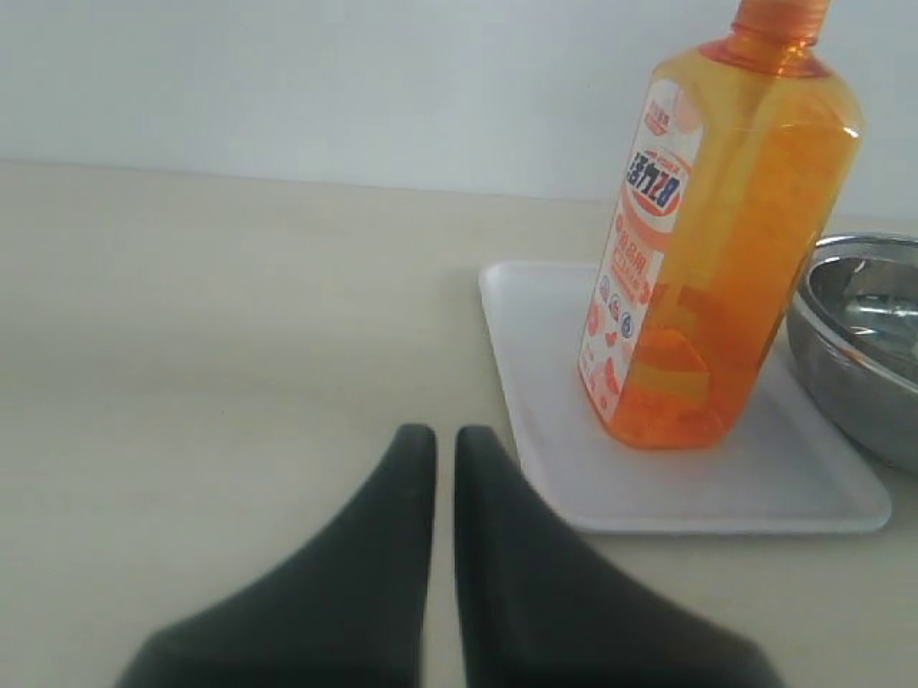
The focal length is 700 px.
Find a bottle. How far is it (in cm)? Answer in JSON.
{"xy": [748, 139], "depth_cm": 29.9}
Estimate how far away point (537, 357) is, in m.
0.459
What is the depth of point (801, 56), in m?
0.303
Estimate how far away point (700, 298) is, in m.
0.349
